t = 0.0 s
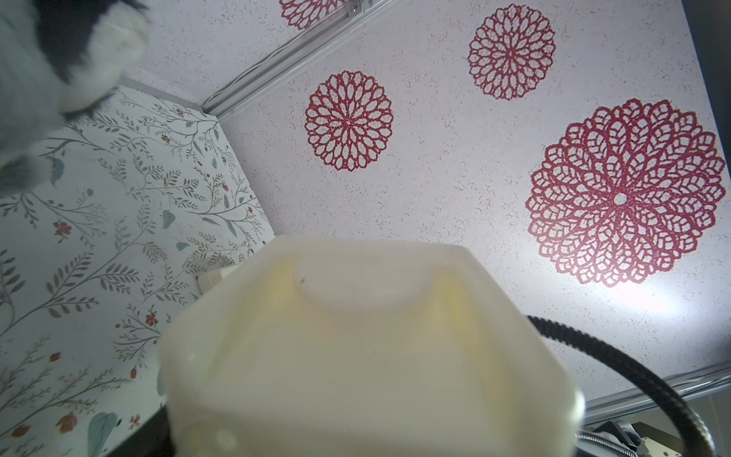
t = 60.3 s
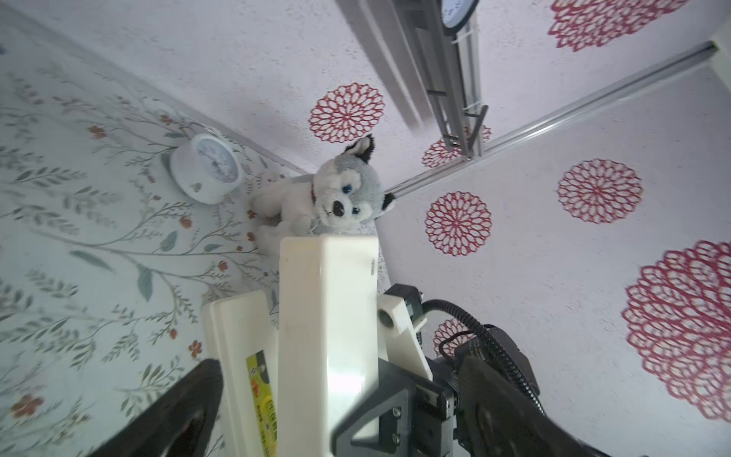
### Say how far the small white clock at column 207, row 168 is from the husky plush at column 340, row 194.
Somewhere around 185 millimeters.

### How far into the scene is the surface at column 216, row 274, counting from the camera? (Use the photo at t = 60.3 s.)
Depth: 361 millimeters.

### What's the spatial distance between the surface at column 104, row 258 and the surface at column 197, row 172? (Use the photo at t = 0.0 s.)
That's roughly 222 millimeters.

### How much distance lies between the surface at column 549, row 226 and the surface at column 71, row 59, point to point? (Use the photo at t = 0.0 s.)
The distance is about 758 millimeters.

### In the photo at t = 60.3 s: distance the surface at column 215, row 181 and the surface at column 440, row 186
My estimate is 775 millimeters.

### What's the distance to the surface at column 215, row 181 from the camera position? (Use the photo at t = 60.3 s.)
352 millimeters from the camera.

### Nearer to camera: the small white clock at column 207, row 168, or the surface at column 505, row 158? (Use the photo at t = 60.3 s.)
That's the small white clock at column 207, row 168.

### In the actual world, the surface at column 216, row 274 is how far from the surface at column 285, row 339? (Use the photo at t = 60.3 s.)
Close to 218 millimeters.

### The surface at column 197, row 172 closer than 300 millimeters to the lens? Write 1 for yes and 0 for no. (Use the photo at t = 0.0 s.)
0

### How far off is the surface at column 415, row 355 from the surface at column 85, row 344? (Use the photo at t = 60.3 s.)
roughly 301 millimeters

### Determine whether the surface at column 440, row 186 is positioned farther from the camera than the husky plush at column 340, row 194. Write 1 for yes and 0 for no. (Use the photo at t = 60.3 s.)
1

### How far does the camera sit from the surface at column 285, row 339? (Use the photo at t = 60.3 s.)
193 millimeters.

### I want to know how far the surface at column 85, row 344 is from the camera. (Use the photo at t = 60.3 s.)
Around 232 millimeters.

